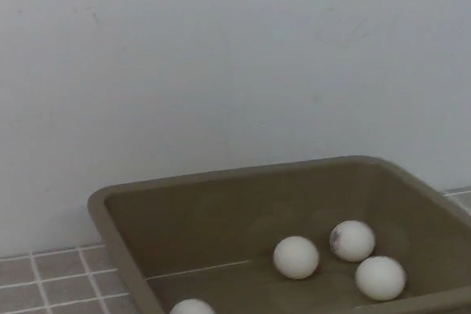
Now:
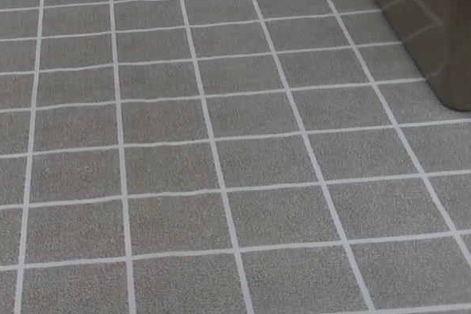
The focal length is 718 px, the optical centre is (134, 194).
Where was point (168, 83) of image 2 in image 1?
out of view
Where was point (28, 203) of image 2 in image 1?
out of view
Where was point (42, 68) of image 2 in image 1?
out of view
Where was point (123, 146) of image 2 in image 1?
out of view
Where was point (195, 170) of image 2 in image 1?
out of view
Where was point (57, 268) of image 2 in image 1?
out of view
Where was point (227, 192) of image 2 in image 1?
out of view
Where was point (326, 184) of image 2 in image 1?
out of view
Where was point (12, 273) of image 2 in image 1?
out of view
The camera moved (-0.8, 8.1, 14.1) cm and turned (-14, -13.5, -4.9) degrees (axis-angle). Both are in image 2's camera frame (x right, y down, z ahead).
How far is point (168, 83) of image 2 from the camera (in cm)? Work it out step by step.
Match in image 1: out of view, so can't triangulate
Depth ≈ 41.4 cm
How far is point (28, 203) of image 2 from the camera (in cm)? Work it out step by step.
Match in image 1: out of view, so can't triangulate
Depth ≈ 34.4 cm
